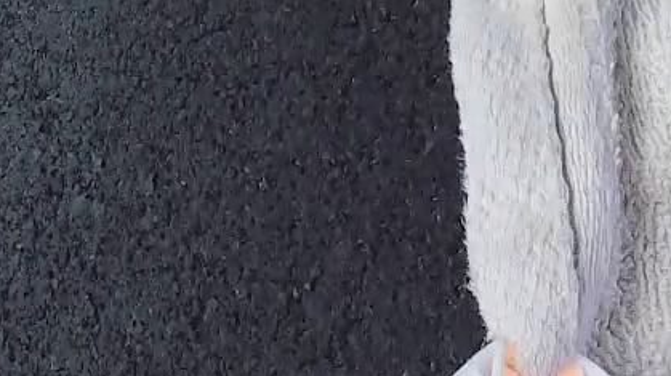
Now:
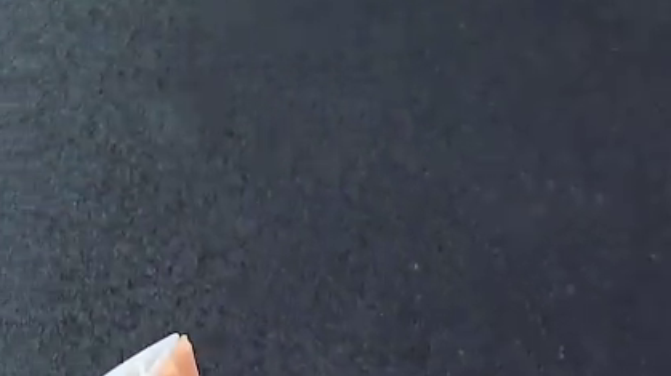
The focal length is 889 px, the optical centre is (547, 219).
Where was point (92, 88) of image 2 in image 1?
out of view
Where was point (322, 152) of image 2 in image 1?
[134, 292]
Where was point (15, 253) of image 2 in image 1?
out of view
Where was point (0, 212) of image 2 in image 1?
out of view
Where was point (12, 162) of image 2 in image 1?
out of view
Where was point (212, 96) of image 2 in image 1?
out of view
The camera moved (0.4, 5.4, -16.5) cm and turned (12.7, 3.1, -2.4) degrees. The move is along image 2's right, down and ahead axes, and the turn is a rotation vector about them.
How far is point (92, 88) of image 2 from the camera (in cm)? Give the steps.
Match in image 1: out of view, so can't triangulate
Estimated depth: about 27.3 cm
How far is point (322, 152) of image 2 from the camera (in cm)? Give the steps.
Match in image 1: (134, 292)
Lens distortion: too large to triangulate
Estimated depth: about 27.3 cm
